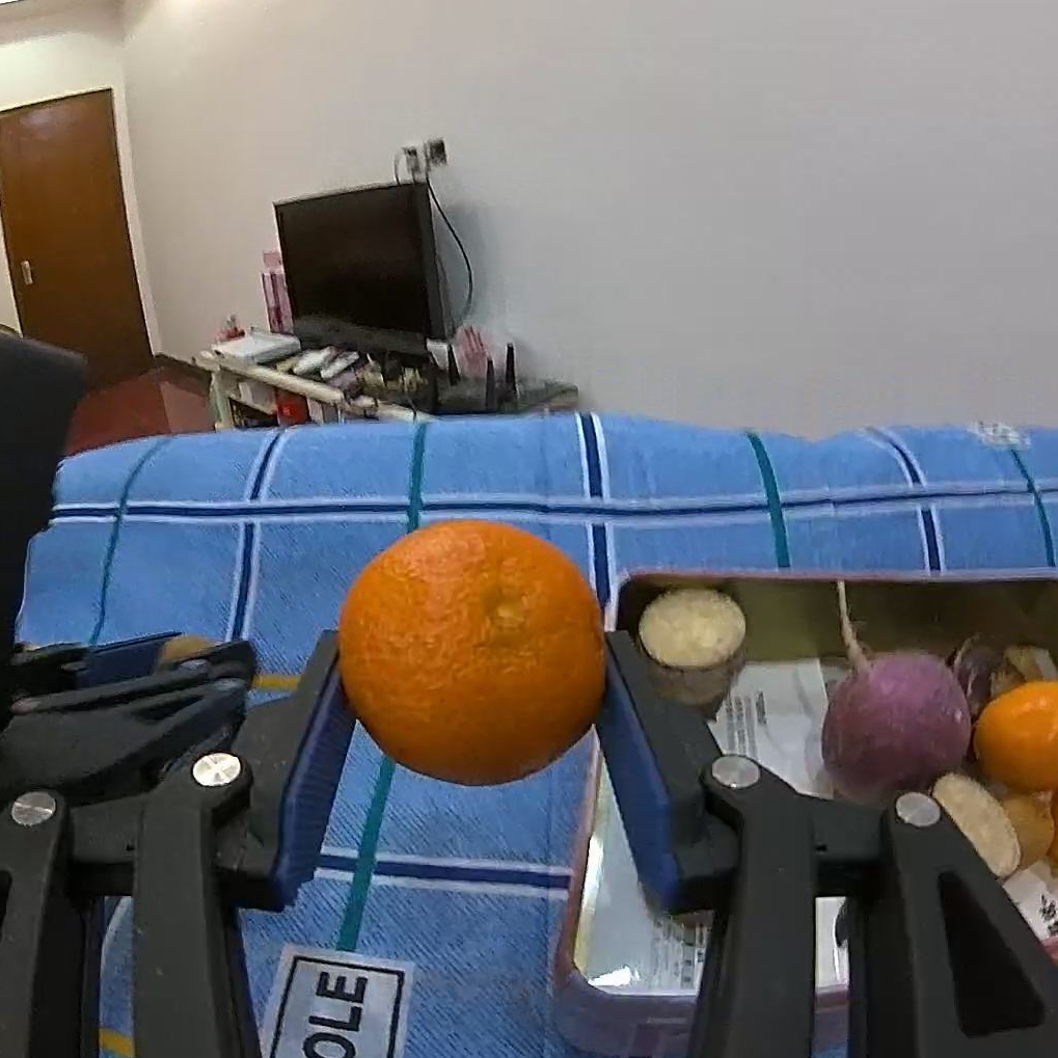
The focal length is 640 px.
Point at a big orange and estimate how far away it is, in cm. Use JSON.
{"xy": [473, 652], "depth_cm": 9.4}
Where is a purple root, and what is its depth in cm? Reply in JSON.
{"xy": [893, 723], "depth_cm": 14.0}
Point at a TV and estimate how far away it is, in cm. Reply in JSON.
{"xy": [358, 267], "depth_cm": 182.9}
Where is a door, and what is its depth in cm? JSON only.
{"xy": [69, 236], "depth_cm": 342.4}
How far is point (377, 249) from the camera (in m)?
1.741
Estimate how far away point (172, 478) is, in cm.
30.7
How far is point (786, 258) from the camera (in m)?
1.089
